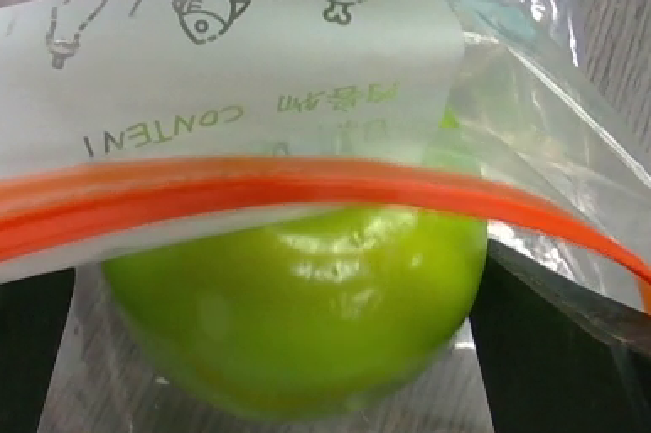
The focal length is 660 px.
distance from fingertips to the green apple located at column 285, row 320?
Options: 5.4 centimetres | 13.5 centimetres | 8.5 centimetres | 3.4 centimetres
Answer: 5.4 centimetres
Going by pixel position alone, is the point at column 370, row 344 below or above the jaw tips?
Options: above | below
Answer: below
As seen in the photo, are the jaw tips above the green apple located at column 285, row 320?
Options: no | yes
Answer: yes
